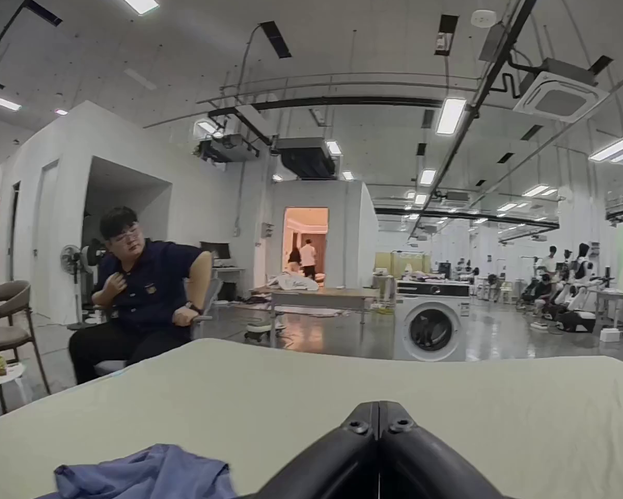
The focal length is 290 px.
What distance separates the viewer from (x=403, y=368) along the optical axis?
0.993 metres

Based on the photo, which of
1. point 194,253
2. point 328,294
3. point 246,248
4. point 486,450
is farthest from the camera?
point 246,248

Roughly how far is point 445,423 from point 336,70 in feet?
22.975

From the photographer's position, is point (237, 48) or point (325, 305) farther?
point (237, 48)

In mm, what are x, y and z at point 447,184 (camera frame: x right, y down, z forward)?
(4340, -2206, 8727)

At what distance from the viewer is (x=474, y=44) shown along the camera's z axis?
13.787ft

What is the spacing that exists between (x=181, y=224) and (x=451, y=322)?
5.331 m

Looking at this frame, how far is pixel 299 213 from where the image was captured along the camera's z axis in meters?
7.957

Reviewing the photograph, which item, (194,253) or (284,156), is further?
(284,156)

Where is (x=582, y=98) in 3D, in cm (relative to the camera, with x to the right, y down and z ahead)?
(324.2, -208.3, 230.2)

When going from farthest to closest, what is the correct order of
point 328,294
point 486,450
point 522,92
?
point 522,92, point 328,294, point 486,450

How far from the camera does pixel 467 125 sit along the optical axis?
457.7cm

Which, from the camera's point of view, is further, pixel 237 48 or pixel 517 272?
pixel 517 272

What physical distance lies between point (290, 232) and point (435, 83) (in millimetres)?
5178

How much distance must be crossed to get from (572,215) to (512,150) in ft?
11.755

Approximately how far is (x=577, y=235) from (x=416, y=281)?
6.180 metres

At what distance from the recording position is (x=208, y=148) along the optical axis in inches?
251.69

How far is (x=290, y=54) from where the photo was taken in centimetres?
557.5

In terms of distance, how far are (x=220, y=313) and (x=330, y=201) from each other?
3.863 meters

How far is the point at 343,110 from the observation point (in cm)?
773.3

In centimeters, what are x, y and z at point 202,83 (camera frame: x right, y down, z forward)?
(-297.6, -422.4, 665.9)

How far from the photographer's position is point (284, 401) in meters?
0.735

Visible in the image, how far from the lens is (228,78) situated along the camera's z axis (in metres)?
6.500
